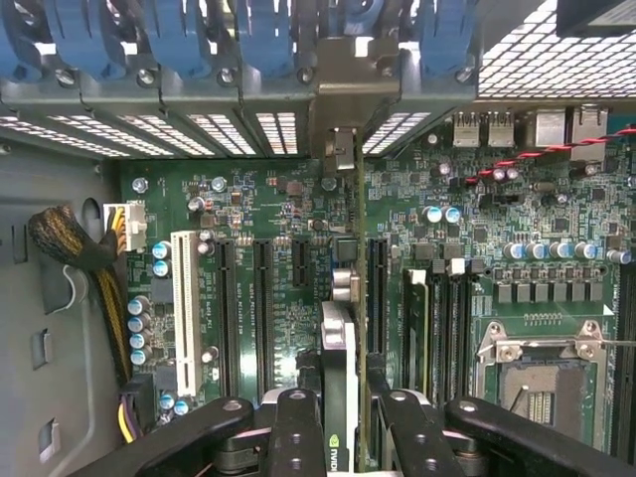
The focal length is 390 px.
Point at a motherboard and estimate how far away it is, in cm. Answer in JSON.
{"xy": [491, 298], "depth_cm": 21.8}
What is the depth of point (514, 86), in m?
0.158
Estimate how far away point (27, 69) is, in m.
0.092
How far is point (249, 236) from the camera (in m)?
0.211
